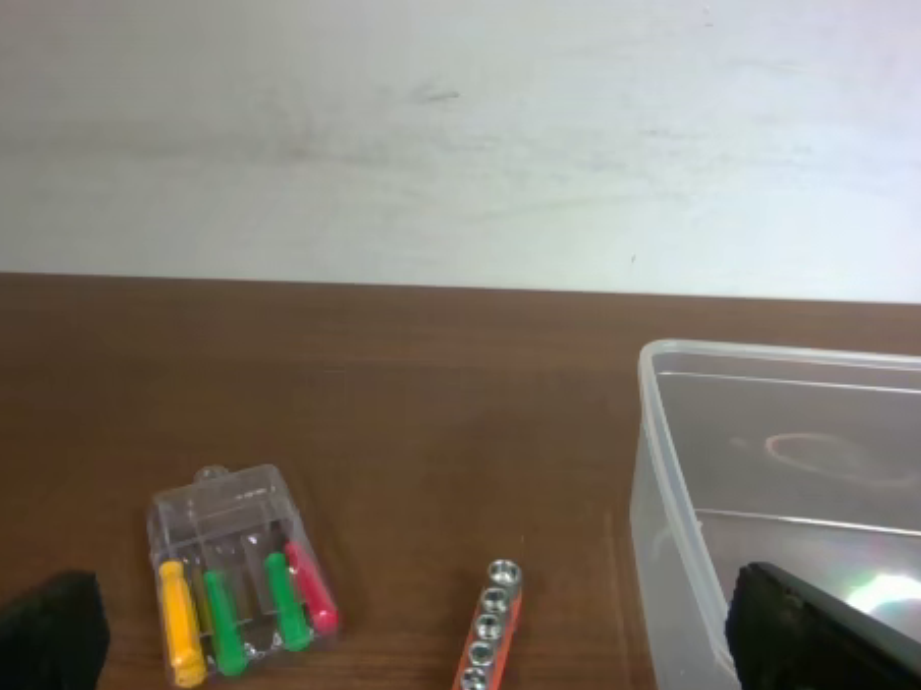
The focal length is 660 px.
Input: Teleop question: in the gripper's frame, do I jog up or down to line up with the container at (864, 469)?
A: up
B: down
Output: B
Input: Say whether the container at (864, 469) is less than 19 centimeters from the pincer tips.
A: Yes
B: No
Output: B
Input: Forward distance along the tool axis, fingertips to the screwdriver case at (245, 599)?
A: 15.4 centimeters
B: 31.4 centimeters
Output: A
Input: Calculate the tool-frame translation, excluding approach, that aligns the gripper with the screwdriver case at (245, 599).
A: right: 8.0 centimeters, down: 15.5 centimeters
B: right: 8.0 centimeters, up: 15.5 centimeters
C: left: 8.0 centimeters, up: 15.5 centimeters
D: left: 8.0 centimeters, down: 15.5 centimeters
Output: D
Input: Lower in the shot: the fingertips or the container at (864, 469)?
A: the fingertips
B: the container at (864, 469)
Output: A
